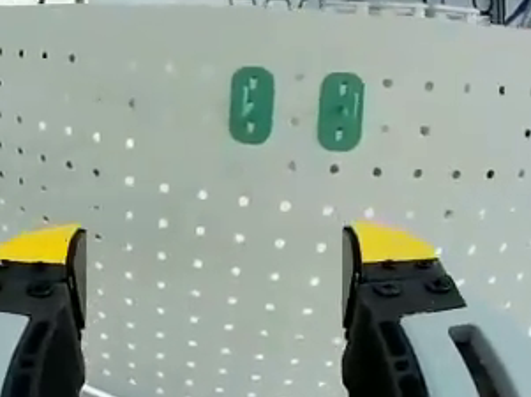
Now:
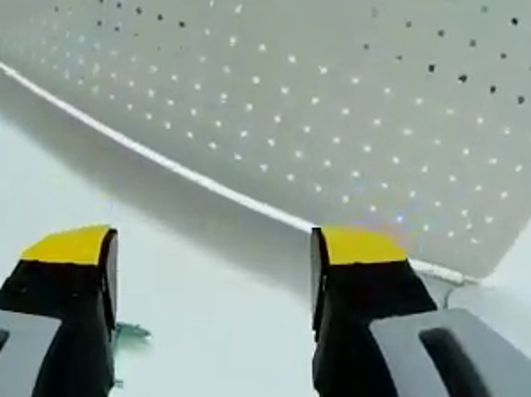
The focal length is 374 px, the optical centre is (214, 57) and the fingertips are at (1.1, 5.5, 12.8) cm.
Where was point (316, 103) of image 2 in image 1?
[272, 309]
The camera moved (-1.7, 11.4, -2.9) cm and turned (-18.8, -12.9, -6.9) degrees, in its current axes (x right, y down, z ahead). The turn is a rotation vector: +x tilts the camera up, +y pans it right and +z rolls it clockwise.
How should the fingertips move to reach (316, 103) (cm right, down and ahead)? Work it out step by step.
Same point in image 1: (272, 309)
Lens distortion: too large to triangulate
Depth: about 28.1 cm
Right of the camera: about 8.0 cm
Down from the camera: about 3.6 cm
Offset = (right, down, depth) - fingertips = (8.0, 3.6, 28.1) - (1.1, 5.5, 12.8) = (6.9, -1.9, 15.3) cm
If I closed now, would that point be between the fingertips? no
